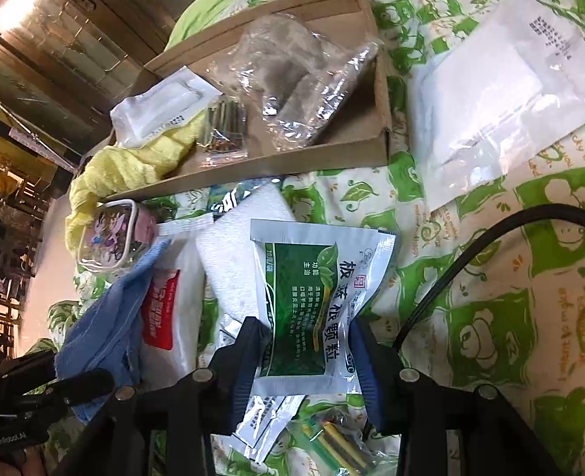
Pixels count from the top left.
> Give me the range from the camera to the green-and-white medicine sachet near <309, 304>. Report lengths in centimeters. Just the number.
12.0
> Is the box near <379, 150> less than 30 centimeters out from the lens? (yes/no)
Yes.
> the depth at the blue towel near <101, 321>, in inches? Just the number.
5.8
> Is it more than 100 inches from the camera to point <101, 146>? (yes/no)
No.
